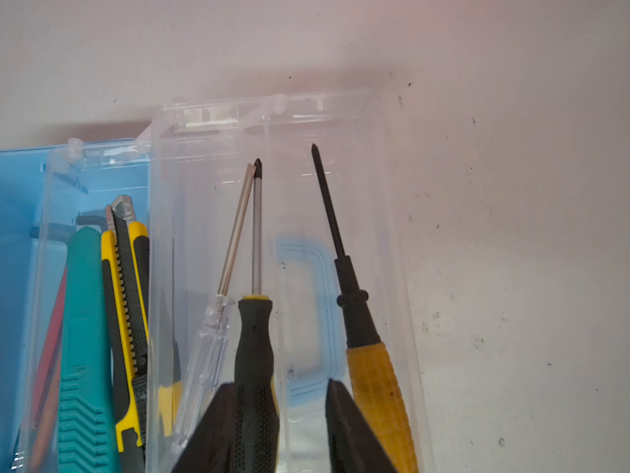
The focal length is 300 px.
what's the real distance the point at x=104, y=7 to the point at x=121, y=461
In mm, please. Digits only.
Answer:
424
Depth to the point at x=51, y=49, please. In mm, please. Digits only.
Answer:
298
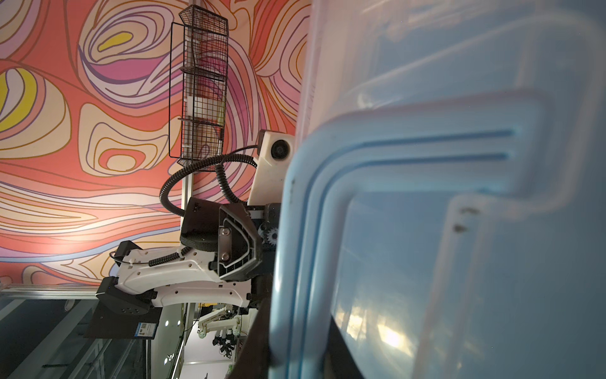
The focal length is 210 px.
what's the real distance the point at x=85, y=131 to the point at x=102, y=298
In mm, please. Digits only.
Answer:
548
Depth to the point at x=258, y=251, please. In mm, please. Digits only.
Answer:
164
